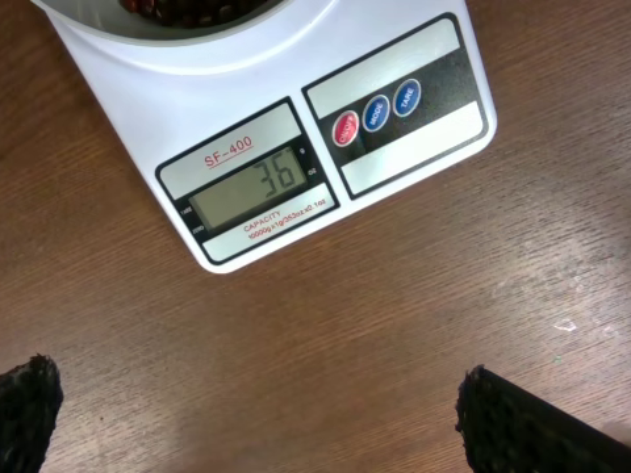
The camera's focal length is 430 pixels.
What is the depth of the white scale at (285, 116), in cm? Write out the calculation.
Real size ≈ 16.6 cm
Opposite edges: (120, 136), (492, 136)
Size in pixels = 492 - 120 = 372 px
Distance = focal length × real size / size in pixels = 430 × 16.6 / 372 = 19.2 cm
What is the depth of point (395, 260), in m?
0.225
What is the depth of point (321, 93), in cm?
18.2
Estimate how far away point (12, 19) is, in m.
0.195
